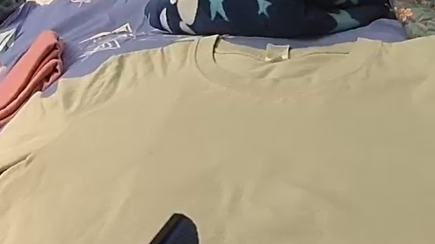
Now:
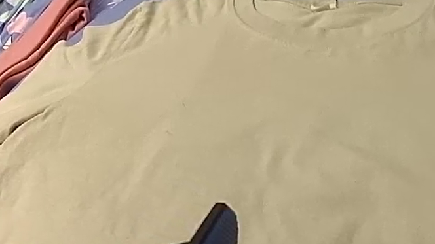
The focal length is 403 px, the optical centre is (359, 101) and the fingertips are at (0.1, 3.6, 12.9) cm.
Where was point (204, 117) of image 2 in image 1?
[170, 163]
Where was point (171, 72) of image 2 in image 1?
[139, 123]
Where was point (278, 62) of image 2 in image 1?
[235, 111]
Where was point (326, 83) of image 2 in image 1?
[278, 129]
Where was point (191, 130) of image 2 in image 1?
[159, 174]
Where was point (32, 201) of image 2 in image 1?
[18, 240]
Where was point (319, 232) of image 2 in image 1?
out of view
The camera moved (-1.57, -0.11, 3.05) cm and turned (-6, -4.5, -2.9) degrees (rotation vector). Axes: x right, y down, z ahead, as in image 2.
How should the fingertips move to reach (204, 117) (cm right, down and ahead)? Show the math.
Match in image 1: (170, 163)
Lens distortion: too large to triangulate
Estimated depth ≈ 25.0 cm
Right of the camera ≈ -10.1 cm
Down from the camera ≈ 1.1 cm
From the fingertips = (right, down, depth) - fingertips = (-10.1, 1.1, 25.0) - (0.1, 3.6, 12.9) = (-10.2, -2.5, 12.1) cm
Between the fingers? no
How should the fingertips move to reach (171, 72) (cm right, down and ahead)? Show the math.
Match in image 1: (139, 123)
Lens distortion: too large to triangulate
Estimated depth ≈ 28.7 cm
Right of the camera ≈ -14.6 cm
Down from the camera ≈ -2.2 cm
From the fingertips = (right, down, depth) - fingertips = (-14.6, -2.2, 28.7) - (0.1, 3.6, 12.9) = (-14.7, -5.8, 15.8) cm
Between the fingers? no
